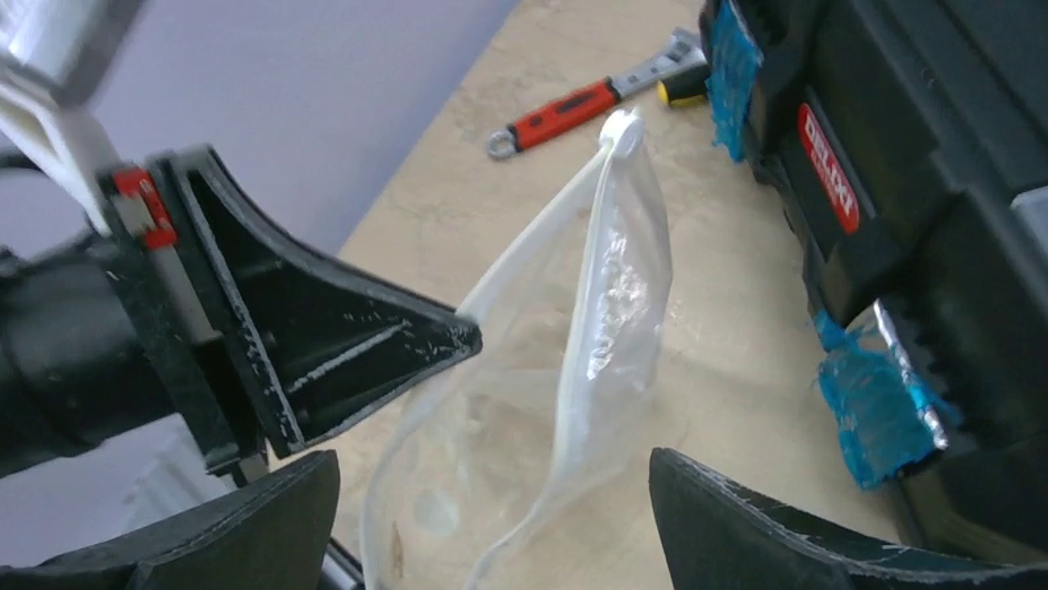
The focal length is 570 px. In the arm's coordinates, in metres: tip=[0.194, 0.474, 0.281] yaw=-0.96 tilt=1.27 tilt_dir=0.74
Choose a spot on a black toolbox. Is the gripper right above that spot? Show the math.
Black toolbox: at (894, 132)
Where the gripper would land: (651, 570)
Error right in the picture ≈ 0.145 m
Error up in the picture ≈ 0.136 m
Picture right, in the arm's axes = (cos(yaw), sin(yaw)) = (cos(-0.96), sin(-0.96)) = (0.574, -0.819)
Picture up, in the arm's axes = (-sin(yaw), cos(yaw)) = (0.819, 0.574)
Move = error right × picture right + error up × picture up = 0.145 × (0.574, -0.819) + 0.136 × (0.819, 0.574) = (0.195, -0.041) m
New position = tip + move = (0.194, 0.474) + (0.195, -0.041) = (0.389, 0.433) m
Distance to move = √(0.195² + (-0.041)²) = 0.199 m
Lined up (within 0.02 m)? 0.199 ≥ 0.02, so no
